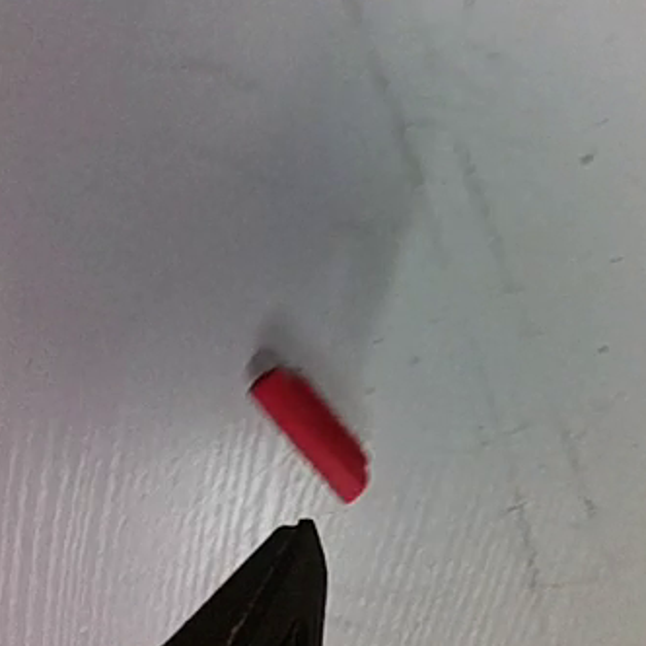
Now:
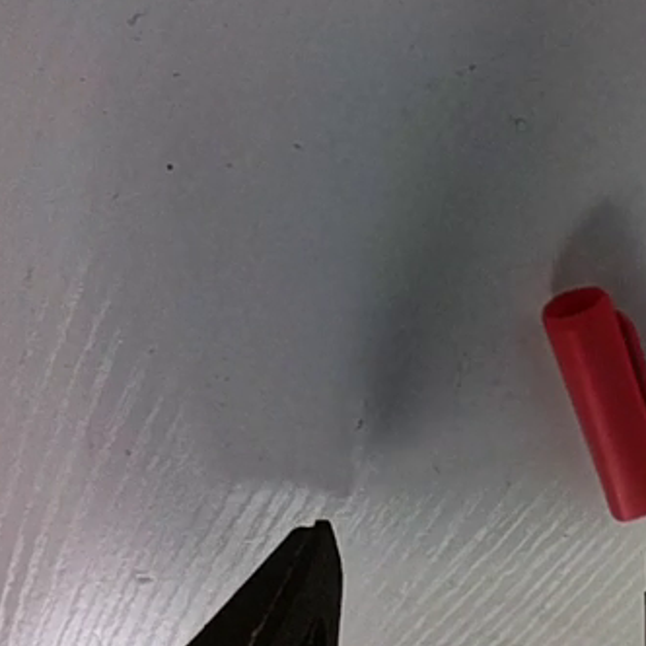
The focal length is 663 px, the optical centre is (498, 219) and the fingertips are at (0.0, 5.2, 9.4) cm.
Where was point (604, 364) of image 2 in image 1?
[304, 412]
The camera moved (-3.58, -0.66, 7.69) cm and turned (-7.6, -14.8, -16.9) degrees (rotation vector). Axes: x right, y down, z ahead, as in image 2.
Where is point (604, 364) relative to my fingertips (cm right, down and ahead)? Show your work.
Match in image 1: (304, 412)
Lens distortion: too large to triangulate
Depth ~ 10.2 cm
Right of the camera = (x - centre x) * depth / focal length = (604 - 498) * 10.2 / 663 = 1.6 cm
Down from the camera = (y - centre y) * depth / focal length = (364 - 219) * 10.2 / 663 = 2.2 cm
From the fingertips = (right, down, depth) - fingertips = (1.6, 2.2, 10.2) - (0.0, 5.2, 9.4) = (1.6, -3.0, 0.8) cm
Would the fingertips close on that exact spot? no
